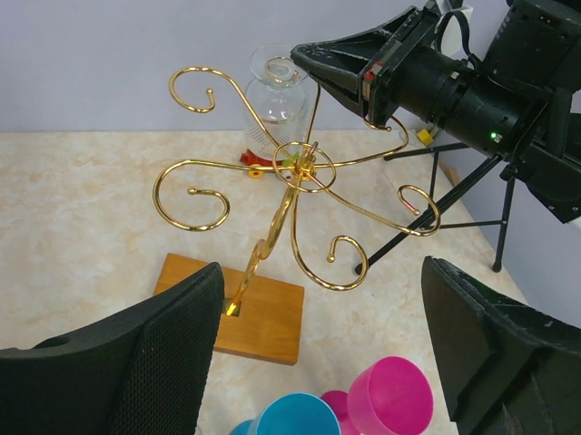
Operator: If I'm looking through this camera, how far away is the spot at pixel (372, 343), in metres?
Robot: 0.629 m
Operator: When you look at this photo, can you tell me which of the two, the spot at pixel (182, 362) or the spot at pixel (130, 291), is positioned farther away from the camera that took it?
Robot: the spot at pixel (130, 291)
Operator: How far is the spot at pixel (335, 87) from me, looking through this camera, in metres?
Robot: 0.364 m
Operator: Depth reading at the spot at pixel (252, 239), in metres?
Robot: 0.669 m
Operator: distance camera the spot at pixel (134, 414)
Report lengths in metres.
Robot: 0.080 m
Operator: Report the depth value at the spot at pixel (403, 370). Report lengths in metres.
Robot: 0.443 m
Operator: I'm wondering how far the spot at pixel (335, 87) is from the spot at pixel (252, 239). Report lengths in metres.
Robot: 0.359 m
